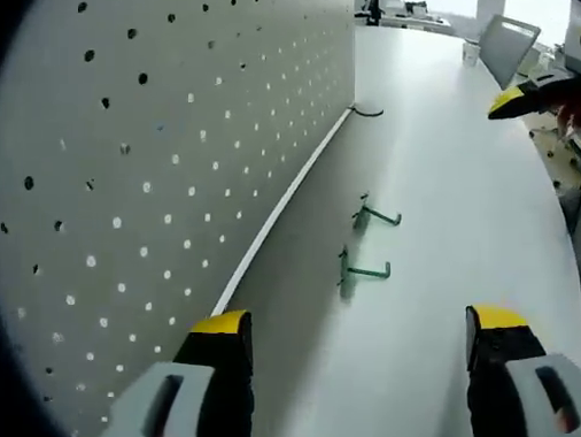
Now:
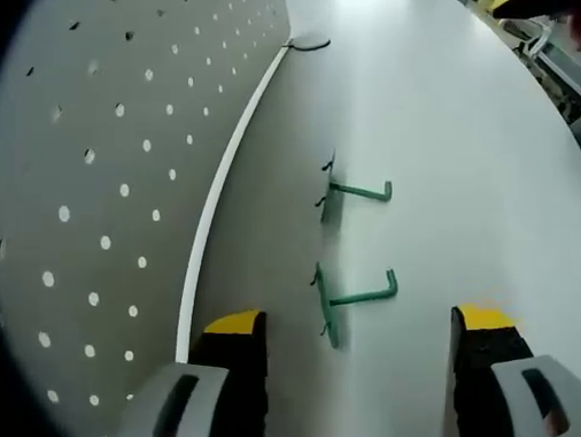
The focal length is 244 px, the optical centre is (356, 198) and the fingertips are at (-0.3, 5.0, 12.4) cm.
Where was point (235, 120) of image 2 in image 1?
[301, 164]
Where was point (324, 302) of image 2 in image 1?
[344, 267]
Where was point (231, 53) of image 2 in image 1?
[303, 99]
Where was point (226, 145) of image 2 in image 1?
[291, 182]
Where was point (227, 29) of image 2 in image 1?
[302, 77]
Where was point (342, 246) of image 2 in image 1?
[363, 244]
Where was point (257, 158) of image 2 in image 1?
[317, 184]
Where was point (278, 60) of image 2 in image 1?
[341, 120]
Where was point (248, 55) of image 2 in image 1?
[314, 103]
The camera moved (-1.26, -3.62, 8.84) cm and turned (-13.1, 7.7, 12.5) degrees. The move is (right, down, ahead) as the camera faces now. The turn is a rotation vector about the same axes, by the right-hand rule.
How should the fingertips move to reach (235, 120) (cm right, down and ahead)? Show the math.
Match in image 1: (301, 164)
Lens distortion: too large to triangulate
Estimated depth ≈ 17.8 cm
Right of the camera ≈ -10.1 cm
Down from the camera ≈ -6.6 cm
Offset = (right, down, depth) - fingertips = (-10.1, -6.6, 17.8) - (-0.3, 5.0, 12.4) = (-9.8, -11.6, 5.4) cm
Is that point where the fingertips would close? no
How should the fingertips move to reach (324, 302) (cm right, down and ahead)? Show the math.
Match in image 1: (344, 267)
Lens distortion: small
With the camera's turn undone = (344, 267) rotated by (13.1, -7.7, -12.5) degrees = (321, 215)
Disparity in y = 215 - 302 = -87 px
Pixels from centre = 215 - 198 = 17 px
Depth = (focal length * move down - pixels from centre * move ahead) / disparity = (244 * (-3.62) - 17 * 8.84) / (-87) = (-883.28 - 150.28) / (-87) = -1033.56 / (-87) = 11.9 cm
Right of the camera ≈ -1.7 cm
Down from the camera ≈ 5.4 cm
Offset = (right, down, depth) - fingertips = (-1.7, 5.4, 11.9) - (-0.3, 5.0, 12.4) = (-1.4, 0.4, -0.5) cm
Is that point where the fingertips would close? yes
